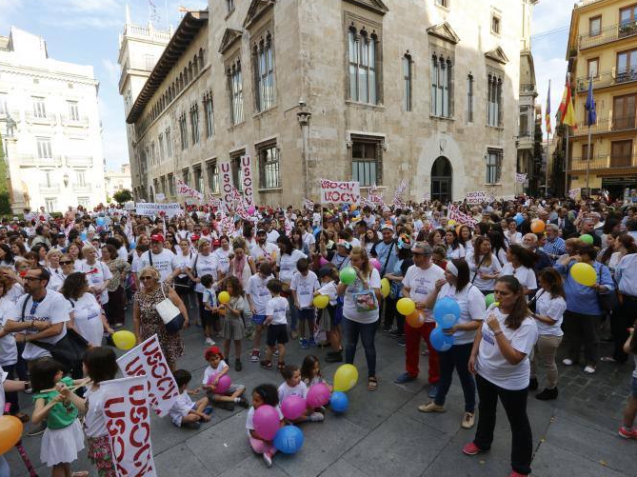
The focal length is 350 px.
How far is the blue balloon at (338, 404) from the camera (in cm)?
412.5
